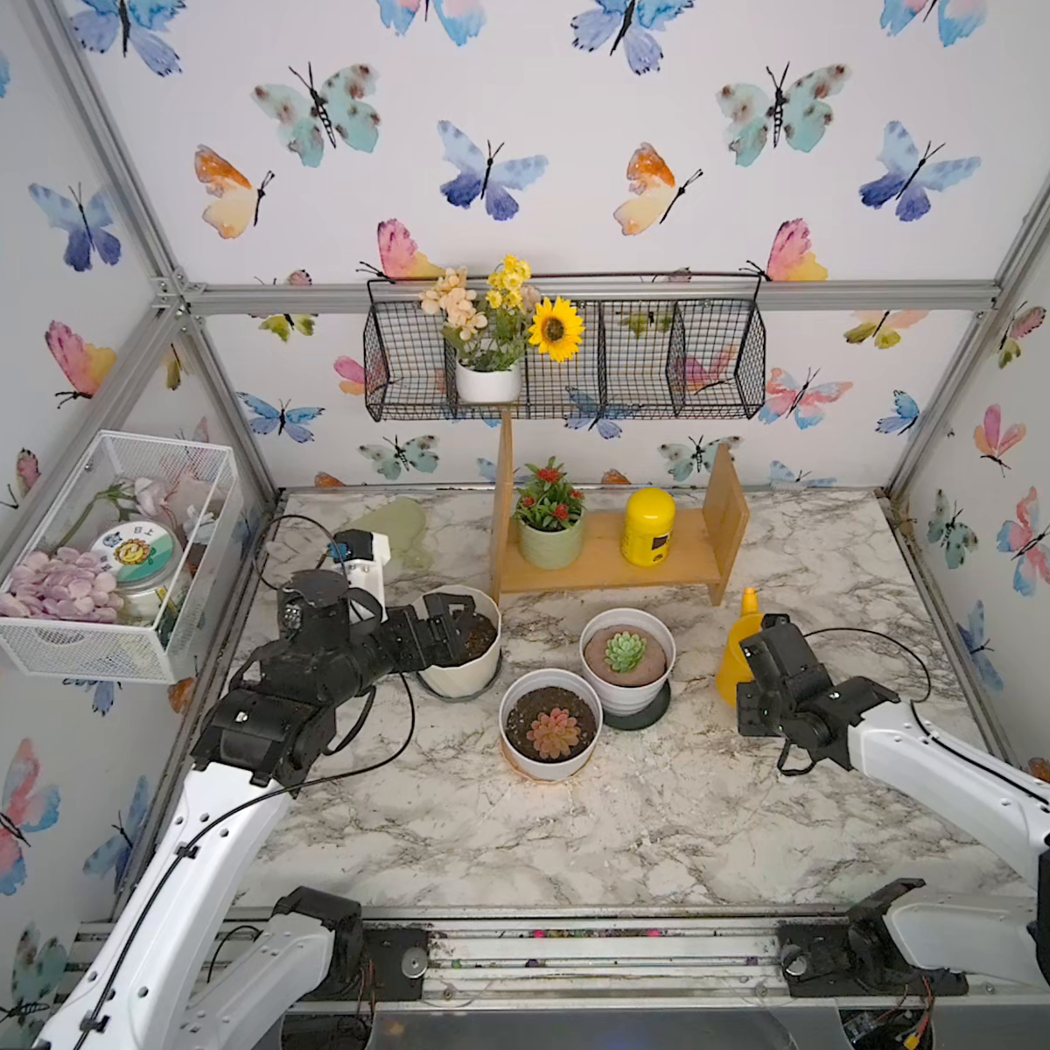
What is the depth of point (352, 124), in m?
0.806
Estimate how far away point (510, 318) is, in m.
0.885
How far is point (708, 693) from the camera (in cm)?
97.3
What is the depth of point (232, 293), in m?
0.936
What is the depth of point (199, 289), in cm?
93.9
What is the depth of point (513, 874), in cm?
82.1
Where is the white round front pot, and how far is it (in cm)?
(551, 717), 83.4 cm
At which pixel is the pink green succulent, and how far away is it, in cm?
(552, 733), 82.4 cm
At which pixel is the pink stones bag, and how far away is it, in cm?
(65, 583), 60.6 cm
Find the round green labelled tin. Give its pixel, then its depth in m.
(136, 553), 0.667 m
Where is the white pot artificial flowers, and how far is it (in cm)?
(493, 329), 88.5 cm
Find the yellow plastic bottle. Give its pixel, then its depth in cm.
(650, 513), 95.9 cm
